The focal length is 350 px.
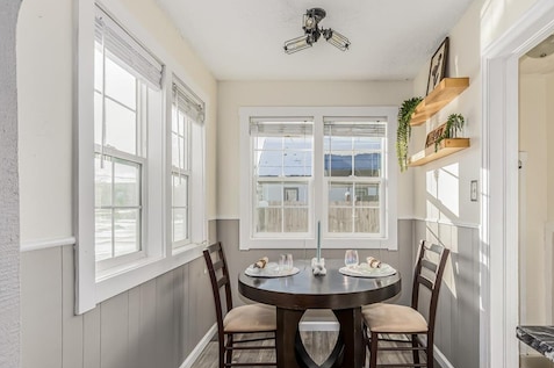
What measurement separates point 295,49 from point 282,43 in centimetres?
53

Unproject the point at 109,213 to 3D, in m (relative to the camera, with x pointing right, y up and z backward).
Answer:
(-0.88, -0.16, -1.99)

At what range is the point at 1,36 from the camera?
33.7 inches

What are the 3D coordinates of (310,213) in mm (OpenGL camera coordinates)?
(366, -306, -3661)

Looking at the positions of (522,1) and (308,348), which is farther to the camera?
(308,348)

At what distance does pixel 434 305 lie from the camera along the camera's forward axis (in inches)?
86.8

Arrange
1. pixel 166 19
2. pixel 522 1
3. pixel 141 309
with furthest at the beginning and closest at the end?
pixel 166 19
pixel 141 309
pixel 522 1

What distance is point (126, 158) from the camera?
212 cm

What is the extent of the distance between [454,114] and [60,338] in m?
2.57

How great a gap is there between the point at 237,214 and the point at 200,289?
86 centimetres

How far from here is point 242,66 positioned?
11.0ft

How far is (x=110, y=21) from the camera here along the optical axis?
1.87 meters

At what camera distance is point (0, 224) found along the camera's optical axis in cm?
84

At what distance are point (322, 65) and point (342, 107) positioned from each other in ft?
1.74

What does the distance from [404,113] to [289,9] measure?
4.78 feet

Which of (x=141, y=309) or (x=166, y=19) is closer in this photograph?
(x=141, y=309)

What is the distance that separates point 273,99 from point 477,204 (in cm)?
229

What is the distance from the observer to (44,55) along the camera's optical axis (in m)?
1.41

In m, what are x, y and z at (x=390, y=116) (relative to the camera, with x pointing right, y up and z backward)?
(1.18, 0.69, -3.54)

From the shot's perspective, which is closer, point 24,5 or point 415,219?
point 24,5

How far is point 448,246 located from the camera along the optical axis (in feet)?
8.36

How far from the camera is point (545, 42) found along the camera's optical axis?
2.28 meters

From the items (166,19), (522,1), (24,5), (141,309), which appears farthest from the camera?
(166,19)
